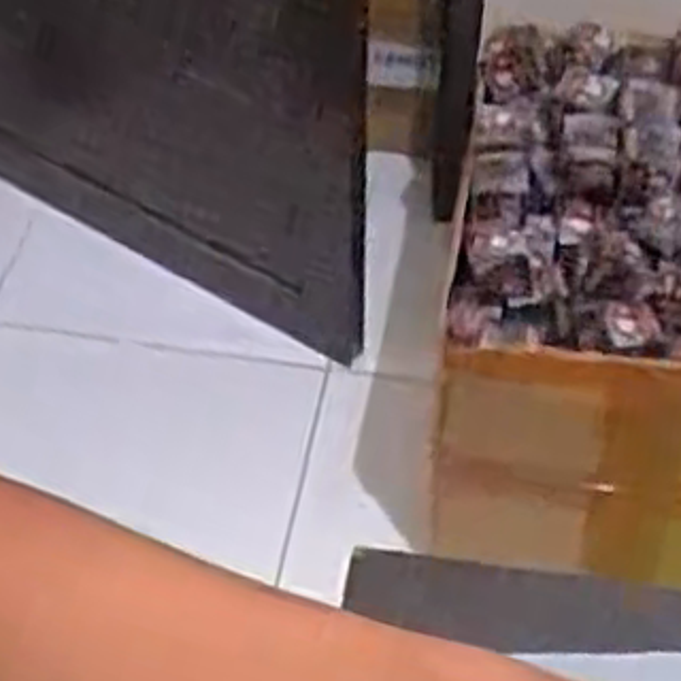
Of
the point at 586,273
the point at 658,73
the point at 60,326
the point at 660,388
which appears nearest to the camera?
the point at 660,388

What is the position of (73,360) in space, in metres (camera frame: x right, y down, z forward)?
(-0.398, 0.030, 1.959)

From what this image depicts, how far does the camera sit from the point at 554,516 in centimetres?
149.9

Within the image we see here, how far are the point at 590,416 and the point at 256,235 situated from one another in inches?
29.08

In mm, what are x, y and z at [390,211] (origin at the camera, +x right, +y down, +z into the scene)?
(90, -230, 2289)

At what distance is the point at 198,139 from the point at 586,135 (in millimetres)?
658

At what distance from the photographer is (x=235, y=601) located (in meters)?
0.378

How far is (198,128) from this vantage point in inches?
74.41

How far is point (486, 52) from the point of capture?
1579 millimetres

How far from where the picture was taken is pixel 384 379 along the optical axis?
1867 mm

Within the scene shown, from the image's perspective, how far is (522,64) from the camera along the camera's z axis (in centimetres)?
156.8

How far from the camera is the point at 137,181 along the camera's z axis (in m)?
1.968

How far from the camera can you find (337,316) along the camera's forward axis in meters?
1.896

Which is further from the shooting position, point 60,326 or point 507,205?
point 60,326

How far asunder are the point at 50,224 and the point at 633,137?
985mm

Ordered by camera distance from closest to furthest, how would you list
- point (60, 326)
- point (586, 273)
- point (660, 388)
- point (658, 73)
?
point (660, 388)
point (586, 273)
point (658, 73)
point (60, 326)

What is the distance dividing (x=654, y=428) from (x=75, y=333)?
3.218 feet

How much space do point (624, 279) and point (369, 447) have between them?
62.8 centimetres

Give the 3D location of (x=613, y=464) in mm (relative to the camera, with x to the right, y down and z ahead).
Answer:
(295, 135, 1367)

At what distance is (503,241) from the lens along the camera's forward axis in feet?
4.361

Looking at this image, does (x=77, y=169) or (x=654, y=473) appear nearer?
(x=654, y=473)

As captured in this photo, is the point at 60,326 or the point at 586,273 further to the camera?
the point at 60,326

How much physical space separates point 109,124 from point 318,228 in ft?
1.185
